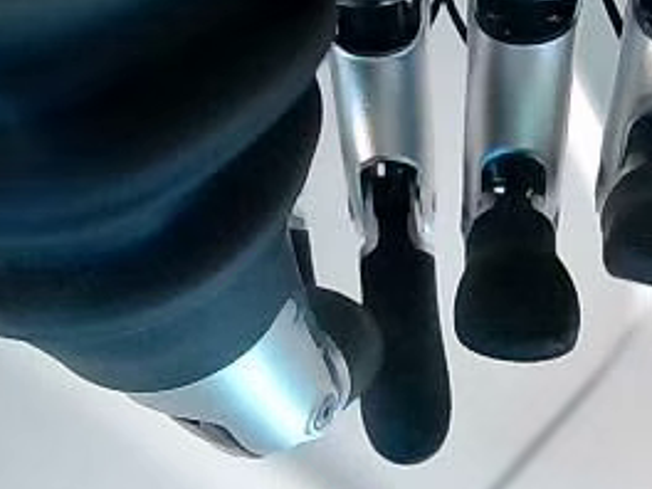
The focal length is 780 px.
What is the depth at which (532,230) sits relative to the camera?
0.460 ft

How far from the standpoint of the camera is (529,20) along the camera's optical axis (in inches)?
5.32

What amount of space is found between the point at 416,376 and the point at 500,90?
0.171ft

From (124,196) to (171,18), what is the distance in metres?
0.012

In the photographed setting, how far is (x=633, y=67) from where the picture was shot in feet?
0.431

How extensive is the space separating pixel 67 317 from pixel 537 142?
3.98 inches

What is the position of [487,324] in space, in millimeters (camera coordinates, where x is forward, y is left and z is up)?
(133, -28, -14)

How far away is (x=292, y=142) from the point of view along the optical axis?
0.069 meters

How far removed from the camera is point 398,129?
0.146 metres

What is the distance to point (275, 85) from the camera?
0.199 feet

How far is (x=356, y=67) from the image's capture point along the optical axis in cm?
13.8

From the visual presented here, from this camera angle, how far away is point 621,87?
136mm

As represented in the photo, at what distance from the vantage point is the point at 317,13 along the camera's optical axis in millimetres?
65

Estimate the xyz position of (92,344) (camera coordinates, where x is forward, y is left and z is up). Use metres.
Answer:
(0.068, 0.019, -0.009)

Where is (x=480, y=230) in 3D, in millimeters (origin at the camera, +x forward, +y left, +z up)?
(144, -29, 3)

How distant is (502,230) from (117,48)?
0.099 metres
